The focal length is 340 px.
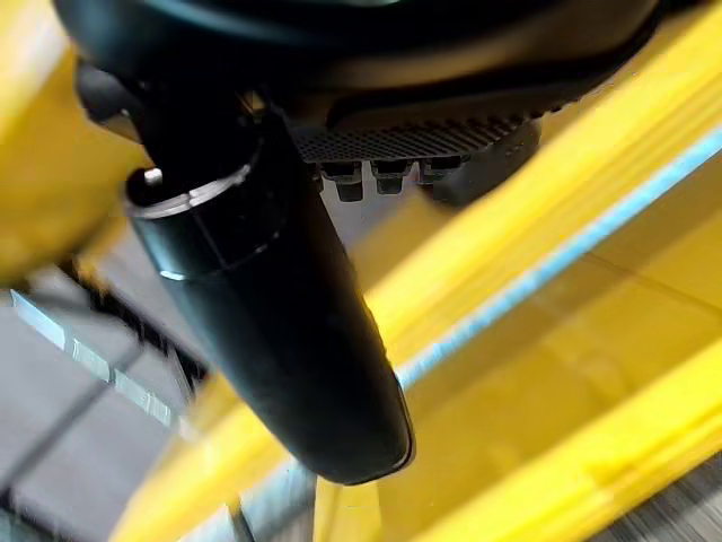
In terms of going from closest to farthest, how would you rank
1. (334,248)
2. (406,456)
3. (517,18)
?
(517,18) < (334,248) < (406,456)

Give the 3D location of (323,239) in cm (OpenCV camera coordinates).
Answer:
(-0.7, -0.8, 6.2)

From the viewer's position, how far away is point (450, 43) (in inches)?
1.68

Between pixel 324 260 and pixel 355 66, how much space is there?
3.0cm

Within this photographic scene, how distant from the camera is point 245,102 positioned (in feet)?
0.162

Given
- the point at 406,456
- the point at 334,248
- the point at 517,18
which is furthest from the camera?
the point at 406,456

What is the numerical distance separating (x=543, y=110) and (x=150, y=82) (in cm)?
5.9

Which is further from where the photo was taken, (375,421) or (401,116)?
(375,421)

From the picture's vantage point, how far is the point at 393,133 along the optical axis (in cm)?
6.2

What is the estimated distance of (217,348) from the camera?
65 millimetres

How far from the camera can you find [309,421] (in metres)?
0.075

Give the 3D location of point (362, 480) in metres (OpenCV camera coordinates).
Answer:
(0.000, 0.055, 0.095)

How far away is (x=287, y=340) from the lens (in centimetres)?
6.1

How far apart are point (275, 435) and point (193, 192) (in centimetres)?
6.0

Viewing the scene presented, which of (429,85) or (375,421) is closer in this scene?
(429,85)

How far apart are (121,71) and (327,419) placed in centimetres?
7.0

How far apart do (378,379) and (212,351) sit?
1.42 inches

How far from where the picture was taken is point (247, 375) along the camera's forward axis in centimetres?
6.7

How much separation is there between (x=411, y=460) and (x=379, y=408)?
3.2 cm

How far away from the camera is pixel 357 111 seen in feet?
0.174

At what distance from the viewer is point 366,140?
64 mm

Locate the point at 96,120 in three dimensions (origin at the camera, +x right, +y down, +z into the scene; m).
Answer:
(-0.042, -0.026, 0.053)
